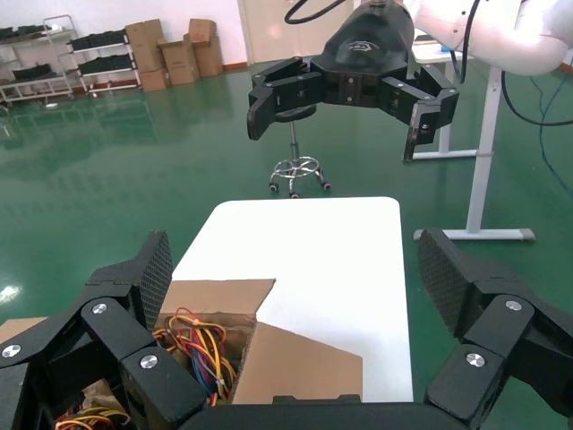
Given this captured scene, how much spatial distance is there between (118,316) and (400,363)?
0.697 metres

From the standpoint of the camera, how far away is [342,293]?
34.23 inches

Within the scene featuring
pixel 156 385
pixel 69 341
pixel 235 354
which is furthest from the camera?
pixel 235 354

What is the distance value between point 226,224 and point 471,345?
41.99 inches

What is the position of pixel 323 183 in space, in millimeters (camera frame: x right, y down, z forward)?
(217, -188, 2322)

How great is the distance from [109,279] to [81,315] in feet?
0.066

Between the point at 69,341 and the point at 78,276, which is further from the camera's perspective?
the point at 78,276

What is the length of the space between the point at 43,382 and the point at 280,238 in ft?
3.182

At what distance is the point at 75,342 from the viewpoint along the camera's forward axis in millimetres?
99

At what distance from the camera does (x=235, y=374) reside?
15.86 inches

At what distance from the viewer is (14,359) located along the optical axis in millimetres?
87

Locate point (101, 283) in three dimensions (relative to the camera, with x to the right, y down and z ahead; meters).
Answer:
(-0.057, 0.021, 0.118)

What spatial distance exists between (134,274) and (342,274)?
32.56 inches

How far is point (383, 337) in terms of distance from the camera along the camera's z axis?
757 millimetres

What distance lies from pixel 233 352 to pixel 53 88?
6222 mm

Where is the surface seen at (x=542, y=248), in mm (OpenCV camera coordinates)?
(1123, 148, 1753)

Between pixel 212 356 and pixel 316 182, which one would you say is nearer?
pixel 212 356

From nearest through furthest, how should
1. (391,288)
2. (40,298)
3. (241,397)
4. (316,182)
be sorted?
(241,397) < (391,288) < (40,298) < (316,182)

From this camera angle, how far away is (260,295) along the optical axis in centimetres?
49.3

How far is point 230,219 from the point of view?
1.151 m

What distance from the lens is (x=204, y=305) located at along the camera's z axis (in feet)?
1.553

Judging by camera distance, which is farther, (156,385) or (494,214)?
(494,214)

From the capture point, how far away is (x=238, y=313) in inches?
17.75
